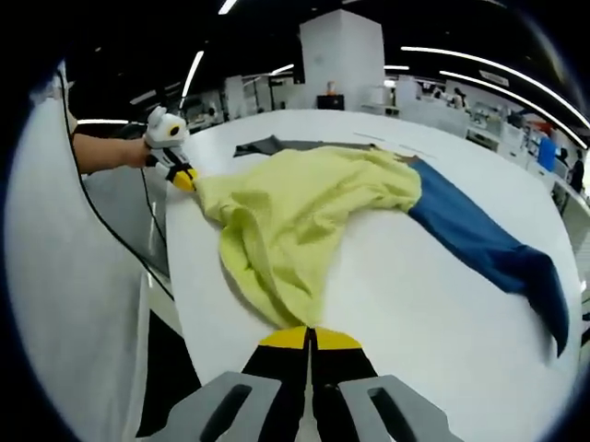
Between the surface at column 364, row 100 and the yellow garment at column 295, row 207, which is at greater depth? the surface at column 364, row 100
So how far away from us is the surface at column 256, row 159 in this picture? 41.8 centimetres
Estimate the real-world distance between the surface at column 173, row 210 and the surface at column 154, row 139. 14.8 centimetres
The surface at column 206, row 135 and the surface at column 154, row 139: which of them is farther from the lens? the surface at column 206, row 135
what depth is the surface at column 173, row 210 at 29.5 centimetres
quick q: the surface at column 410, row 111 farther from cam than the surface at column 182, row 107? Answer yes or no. no
